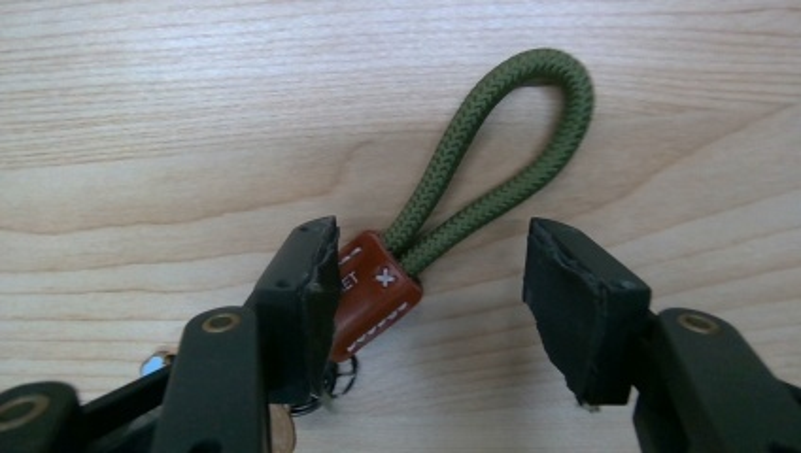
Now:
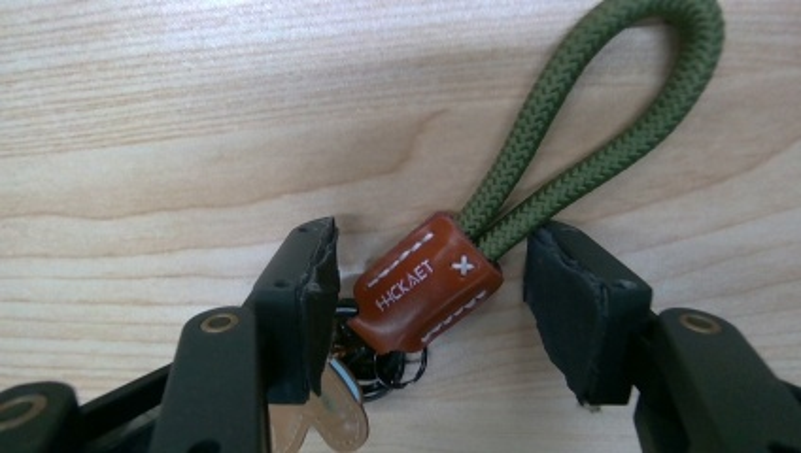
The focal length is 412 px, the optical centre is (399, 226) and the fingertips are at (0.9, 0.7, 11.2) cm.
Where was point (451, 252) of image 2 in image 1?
[375, 265]
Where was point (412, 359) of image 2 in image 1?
[346, 370]
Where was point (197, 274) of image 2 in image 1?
[139, 289]
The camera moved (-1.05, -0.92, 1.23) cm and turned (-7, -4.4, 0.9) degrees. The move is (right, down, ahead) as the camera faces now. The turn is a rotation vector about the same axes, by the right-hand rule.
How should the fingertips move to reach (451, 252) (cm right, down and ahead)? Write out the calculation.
In image 1: (375, 265)
Lens distortion: small
With the camera's turn undone = (375, 265) rotated by (7, 4.4, -0.9) degrees = (407, 215)
Disparity in x = 407 − 451 = -44 px
Pixels from centre = 407 − 399 = 8 px
Depth = (focal length × move right − pixels from centre × move ahead) / disparity = (412 × (-1.05) − 8 × 1.23) / (-44) = (-432.6 − 9.84) / (-44) = -442.44 / (-44) = 10.1 cm
Right of the camera = (x − centre x) × depth / focal length = (451 − 399) × 10.1 / 412 = 1.3 cm
Down from the camera = (y − centre y) × depth / focal length = (252 − 226) × 10.1 / 412 = 0.6 cm
Offset = (right, down, depth) − fingertips = (1.3, 0.6, 10.1) − (0.9, 0.7, 11.2) = (0.4, -0.1, -1.1) cm
If I closed now, would that point be between the fingertips? yes
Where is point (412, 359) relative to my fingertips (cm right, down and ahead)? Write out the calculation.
In image 1: (346, 370)
Lens distortion: small
With the camera's turn undone = (346, 370) rotated by (7, 4.4, -0.9) degrees = (381, 315)
Disparity in y = 315 − 359 = -44 px
Pixels from centre = 315 − 226 = 89 px
Depth = (focal length × move down − pixels from centre × move ahead) / disparity = (412 × (-0.92) − 89 × 1.23) / (-44) = (-379.04 − 109.47) / (-44) = -488.51 / (-44) = 11.1 cm
Right of the camera = (x − centre x) × depth / focal length = (412 − 399) × 11.1 / 412 = 0.4 cm
Down from the camera = (y − centre y) × depth / focal length = (359 − 226) × 11.1 / 412 = 3.6 cm
Offset = (right, down, depth) − fingertips = (0.4, 3.6, 11.1) − (0.9, 0.7, 11.2) = (-0.5, 2.9, -0.1) cm
If I closed now, would that point be between the fingertips? no
